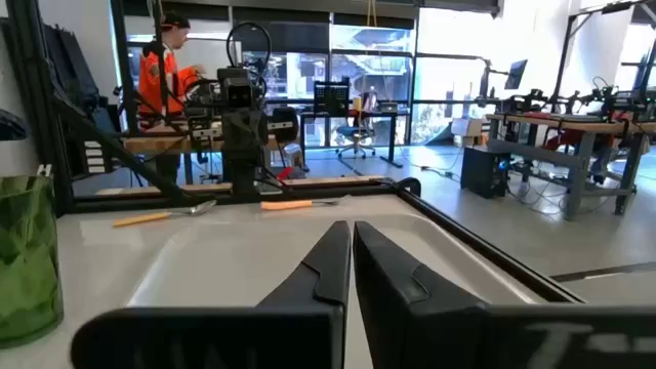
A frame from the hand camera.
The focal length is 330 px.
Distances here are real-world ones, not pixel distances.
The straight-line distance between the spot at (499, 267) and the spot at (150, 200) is 0.69m.
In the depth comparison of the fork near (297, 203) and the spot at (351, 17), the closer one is the fork near (297, 203).
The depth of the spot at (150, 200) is 0.72m.
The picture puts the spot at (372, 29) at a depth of 5.03m.
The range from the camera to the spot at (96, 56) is 3.25m.
